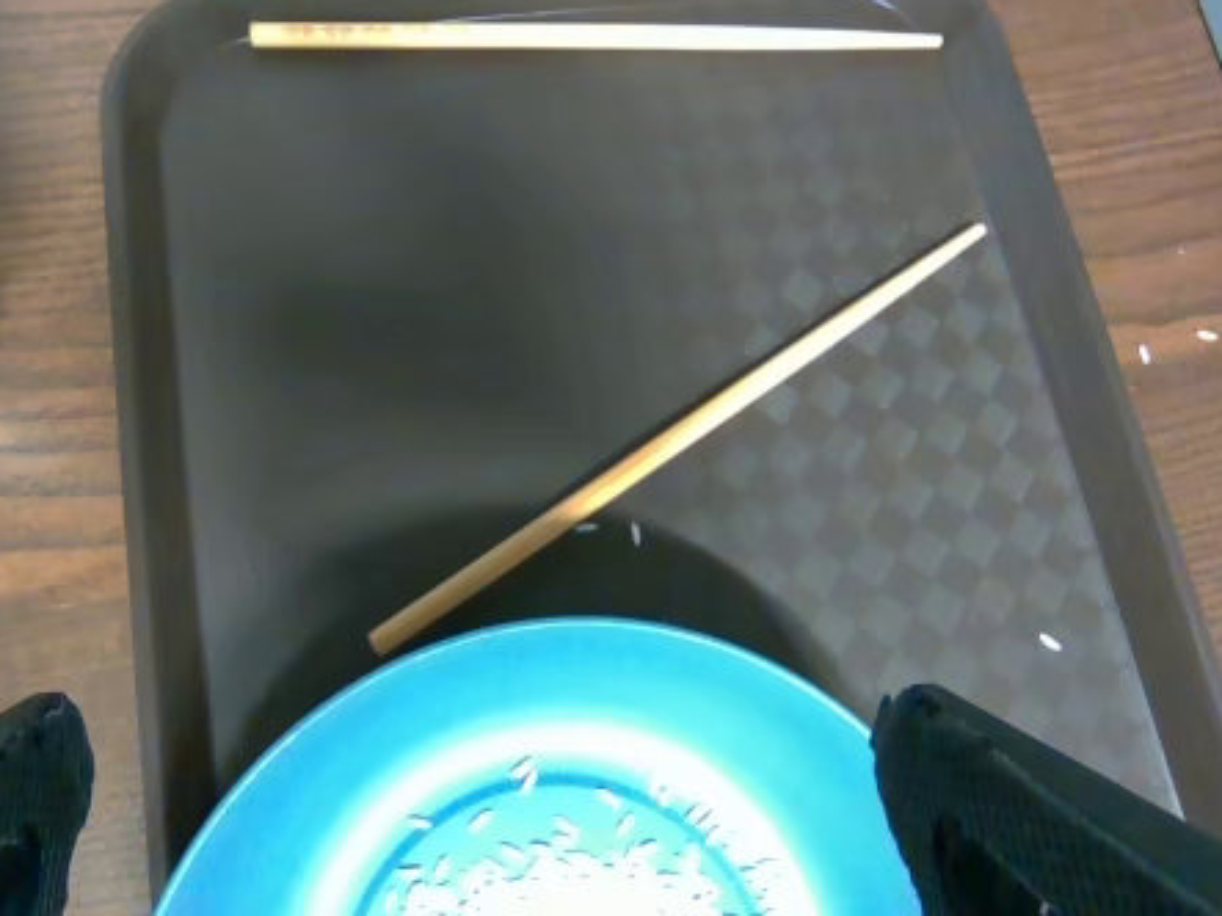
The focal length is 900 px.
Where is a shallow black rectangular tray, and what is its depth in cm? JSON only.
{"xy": [464, 252], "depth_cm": 28.4}
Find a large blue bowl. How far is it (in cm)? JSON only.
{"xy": [569, 762], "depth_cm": 24.2}
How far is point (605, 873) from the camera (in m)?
0.237
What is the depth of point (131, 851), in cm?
23.5
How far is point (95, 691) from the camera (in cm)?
24.4
